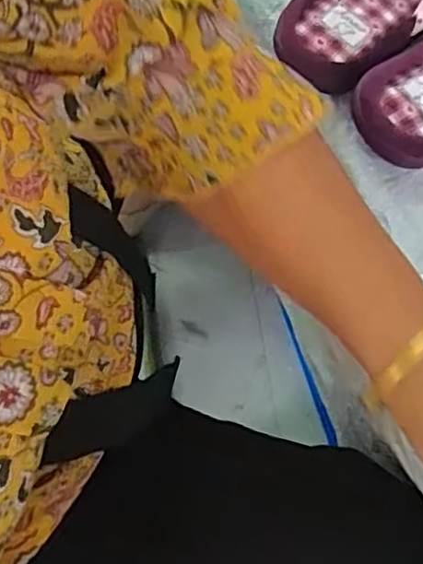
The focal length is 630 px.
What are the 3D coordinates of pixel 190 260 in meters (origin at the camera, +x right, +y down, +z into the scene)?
(-0.029, -0.037, 0.928)

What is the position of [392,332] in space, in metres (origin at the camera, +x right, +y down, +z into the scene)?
(0.076, 0.019, 0.263)

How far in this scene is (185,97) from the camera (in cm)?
27.7

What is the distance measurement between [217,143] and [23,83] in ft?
0.289

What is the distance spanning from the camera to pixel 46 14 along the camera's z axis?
0.248 meters

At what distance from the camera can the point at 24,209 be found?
0.889 feet

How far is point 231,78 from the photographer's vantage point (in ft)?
0.904

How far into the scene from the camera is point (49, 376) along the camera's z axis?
29.9 centimetres

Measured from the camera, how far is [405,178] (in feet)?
1.297

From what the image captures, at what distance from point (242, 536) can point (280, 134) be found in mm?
306

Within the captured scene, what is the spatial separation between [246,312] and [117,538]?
47.4 cm

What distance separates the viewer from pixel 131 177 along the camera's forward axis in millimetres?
353

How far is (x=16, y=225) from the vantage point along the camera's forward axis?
27.0 cm

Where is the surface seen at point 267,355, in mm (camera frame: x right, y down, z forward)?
(81, 96, 900)

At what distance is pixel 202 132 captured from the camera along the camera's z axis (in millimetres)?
276
